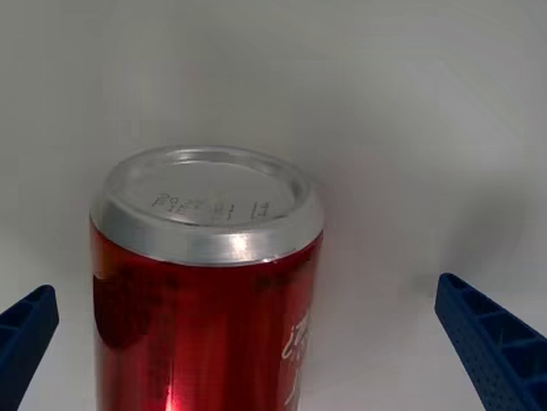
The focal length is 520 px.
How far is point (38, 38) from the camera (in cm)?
14.0
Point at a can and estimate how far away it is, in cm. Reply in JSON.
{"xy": [205, 357], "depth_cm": 10.4}
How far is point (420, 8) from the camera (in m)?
0.119
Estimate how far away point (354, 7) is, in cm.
12.2
